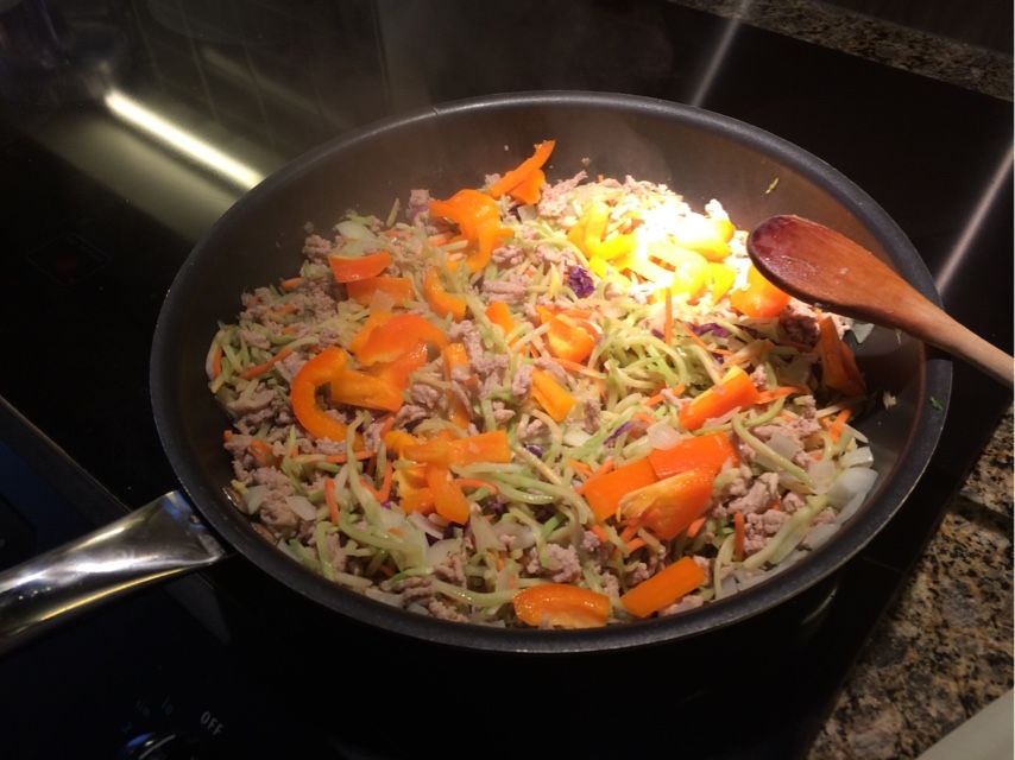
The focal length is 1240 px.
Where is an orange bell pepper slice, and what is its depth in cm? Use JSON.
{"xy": [462, 450], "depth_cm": 48.9}
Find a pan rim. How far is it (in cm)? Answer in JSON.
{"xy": [590, 637], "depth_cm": 39.4}
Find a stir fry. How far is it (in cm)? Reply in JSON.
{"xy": [538, 406], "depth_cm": 51.7}
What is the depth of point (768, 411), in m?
0.510
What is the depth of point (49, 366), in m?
0.582
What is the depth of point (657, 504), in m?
0.463
